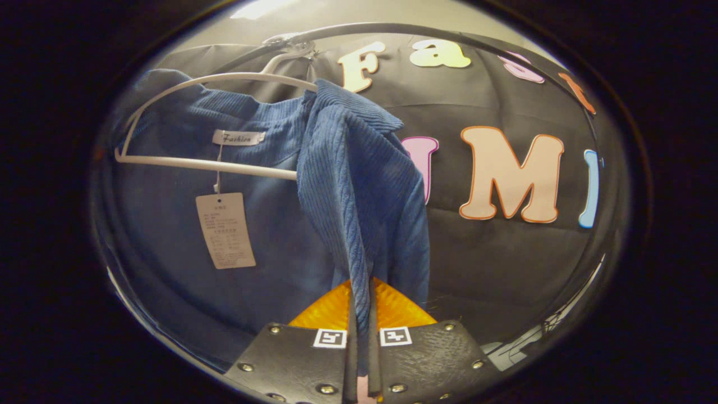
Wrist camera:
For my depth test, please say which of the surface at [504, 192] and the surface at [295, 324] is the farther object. The surface at [504, 192]
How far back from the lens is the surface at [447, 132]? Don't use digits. Seventeen inches
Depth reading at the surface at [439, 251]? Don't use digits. Twenty inches
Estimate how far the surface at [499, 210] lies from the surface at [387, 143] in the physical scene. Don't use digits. Eighteen inches
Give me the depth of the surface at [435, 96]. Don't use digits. Seventeen inches
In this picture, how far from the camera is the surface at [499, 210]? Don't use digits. Fifteen inches
